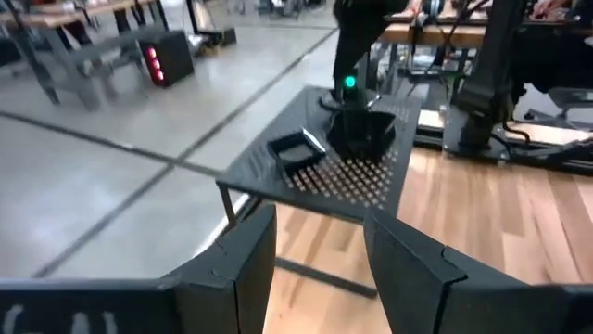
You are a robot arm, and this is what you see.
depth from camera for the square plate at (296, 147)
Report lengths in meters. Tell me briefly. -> In camera coordinates, the square plate at (296, 147) has a depth of 0.416 meters.
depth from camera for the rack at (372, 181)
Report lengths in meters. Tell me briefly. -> In camera coordinates, the rack at (372, 181) has a depth of 0.376 meters.
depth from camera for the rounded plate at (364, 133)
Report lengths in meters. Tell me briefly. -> In camera coordinates, the rounded plate at (364, 133) has a depth of 0.436 meters.
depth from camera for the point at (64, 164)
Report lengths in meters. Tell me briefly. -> In camera coordinates, the point at (64, 164) has a depth of 2.230 meters.
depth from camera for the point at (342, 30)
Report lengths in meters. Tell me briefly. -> In camera coordinates, the point at (342, 30) has a depth of 0.309 meters.
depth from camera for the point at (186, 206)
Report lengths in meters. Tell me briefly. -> In camera coordinates, the point at (186, 206) has a depth of 1.797 meters.
